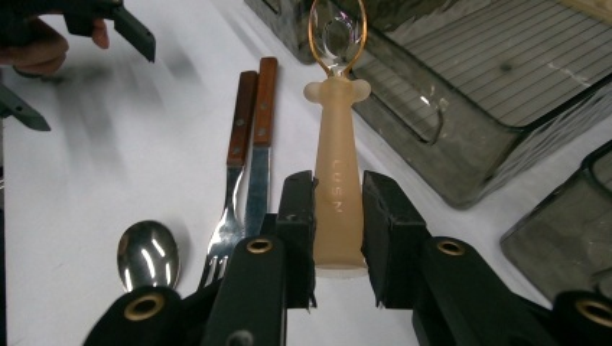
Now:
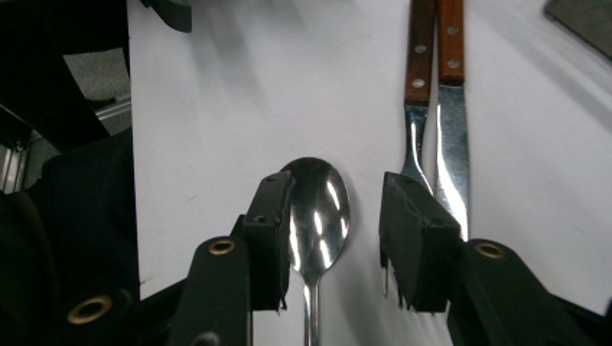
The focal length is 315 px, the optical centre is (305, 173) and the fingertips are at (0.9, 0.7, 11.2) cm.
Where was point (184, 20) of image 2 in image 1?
[40, 124]
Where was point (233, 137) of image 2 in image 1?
[97, 208]
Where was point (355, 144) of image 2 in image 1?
[193, 202]
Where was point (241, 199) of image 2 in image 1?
[101, 262]
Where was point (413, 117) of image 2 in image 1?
[232, 176]
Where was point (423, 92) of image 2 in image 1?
[238, 157]
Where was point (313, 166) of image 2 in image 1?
[151, 226]
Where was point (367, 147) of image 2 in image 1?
[201, 203]
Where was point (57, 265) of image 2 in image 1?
out of view
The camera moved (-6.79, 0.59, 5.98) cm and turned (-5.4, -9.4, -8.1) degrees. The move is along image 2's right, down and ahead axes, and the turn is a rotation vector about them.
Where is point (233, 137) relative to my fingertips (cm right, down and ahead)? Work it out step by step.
Match in image 1: (97, 208)
Lens distortion: small
With the camera's turn undone = (97, 208) rotated by (5.4, 9.4, 8.1) degrees = (164, 153)
Disparity in x = 164 − 233 = -69 px
Pixels from centre = 164 − 305 = -141 px
Depth = (focal length × move right − pixels from centre × move ahead) / disparity = (315 × (-6.79) − (-141) × 5.98) / (-69) = (-2138.85 − (-843.18)) / (-69) = -1295.67 / (-69) = 18.8 cm
Right of the camera = (x − centre x) × depth / focal length = (233 − 305) × 18.8 / 315 = -4.3 cm
Down from the camera = (y − centre y) × depth / focal length = (137 − 173) × 18.8 / 315 = -2.1 cm
From the fingertips = (right, down, depth) − fingertips = (-4.3, -2.1, 18.8) − (0.9, 0.7, 11.2) = (-5.2, -2.8, 7.6) cm
Is that point where the fingertips would close? no
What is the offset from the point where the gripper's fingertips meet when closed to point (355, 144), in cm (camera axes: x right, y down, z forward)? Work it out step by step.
Match in image 1: (193, 202)
Lens distortion: small
With the camera's turn undone = (193, 202) rotated by (5.4, 9.4, 8.1) degrees = (248, 160)
Disparity in x = 248 − 355 = -107 px
Pixels from centre = 248 − 305 = -57 px
Depth = (focal length × move right − pixels from centre × move ahead) / disparity = (315 × (-6.79) − (-57) × 5.98) / (-107) = (-2138.85 − (-340.86)) / (-107) = -1797.99 / (-107) = 16.8 cm
Right of the camera = (x − centre x) × depth / focal length = (355 − 305) × 16.8 / 315 = 2.7 cm
Down from the camera = (y − centre y) × depth / focal length = (144 − 173) × 16.8 / 315 = -1.5 cm
From the fingertips = (right, down, depth) − fingertips = (2.7, -1.5, 16.8) − (0.9, 0.7, 11.2) = (1.8, -2.2, 5.6) cm
Is that point where the fingertips would close? no
